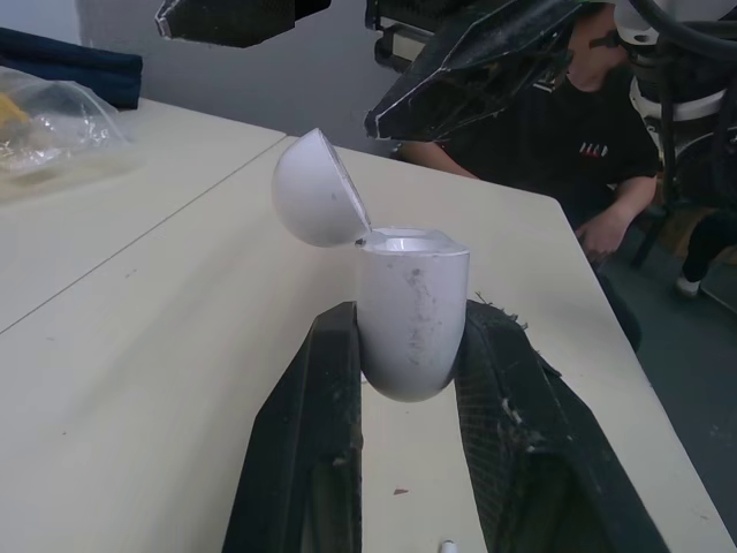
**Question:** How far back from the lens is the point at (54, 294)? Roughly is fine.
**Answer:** about 28 centimetres

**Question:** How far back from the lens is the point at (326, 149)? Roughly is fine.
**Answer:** about 8 centimetres

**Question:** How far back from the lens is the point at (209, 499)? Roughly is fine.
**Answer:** about 19 centimetres

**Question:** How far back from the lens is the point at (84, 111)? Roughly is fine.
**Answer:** about 41 centimetres

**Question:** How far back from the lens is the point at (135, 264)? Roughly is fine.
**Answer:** about 32 centimetres

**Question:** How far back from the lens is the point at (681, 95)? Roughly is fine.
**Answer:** about 22 centimetres

